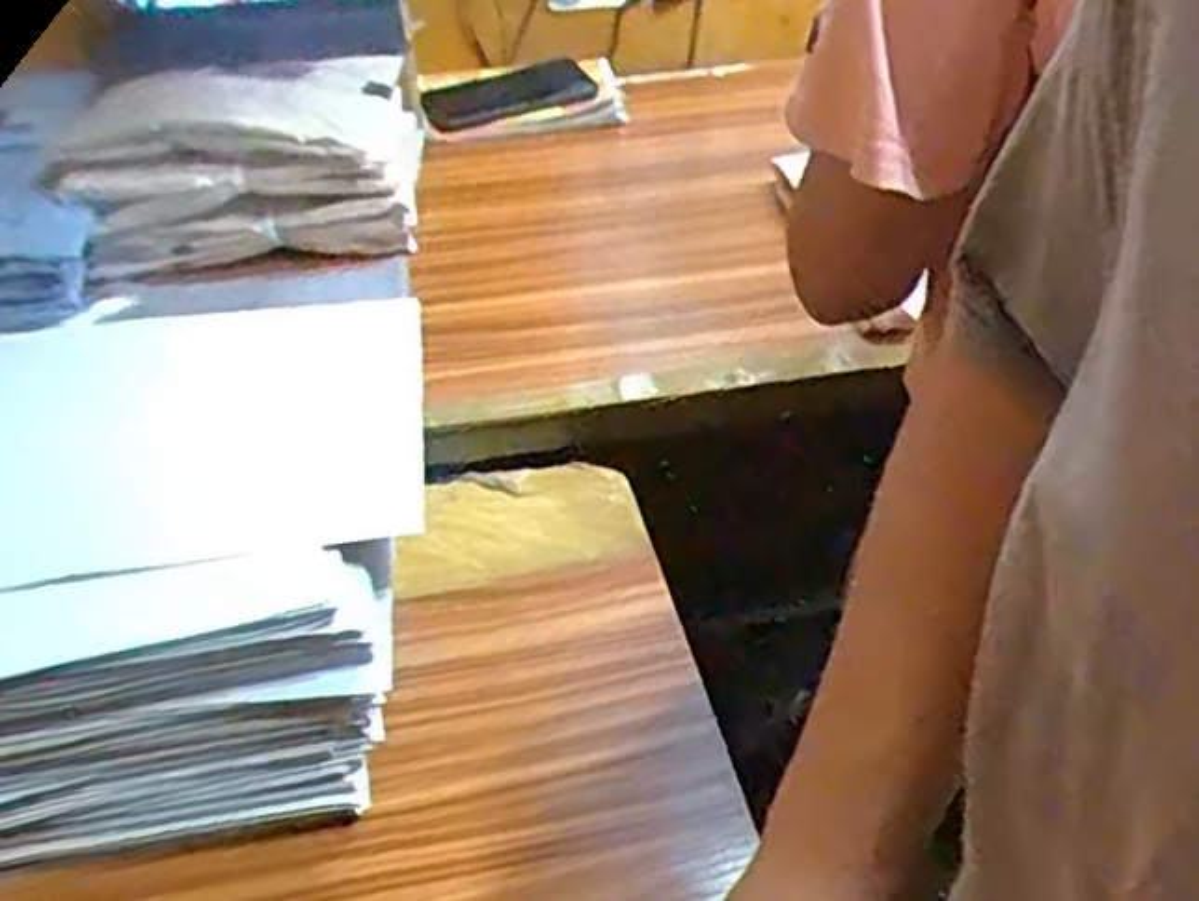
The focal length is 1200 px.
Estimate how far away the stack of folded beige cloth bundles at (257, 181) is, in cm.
97.1
